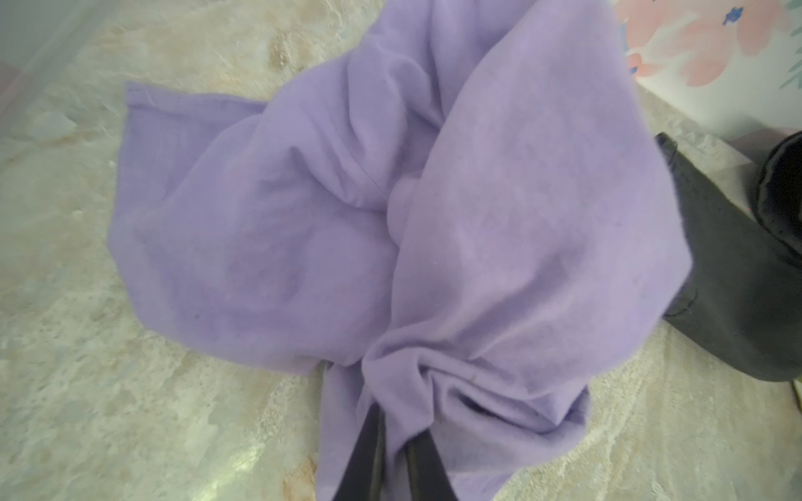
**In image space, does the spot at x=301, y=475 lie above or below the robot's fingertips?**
below

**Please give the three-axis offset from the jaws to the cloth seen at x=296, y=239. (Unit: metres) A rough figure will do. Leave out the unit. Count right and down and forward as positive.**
-0.05, -0.03, +0.06

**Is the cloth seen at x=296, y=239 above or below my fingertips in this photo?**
above

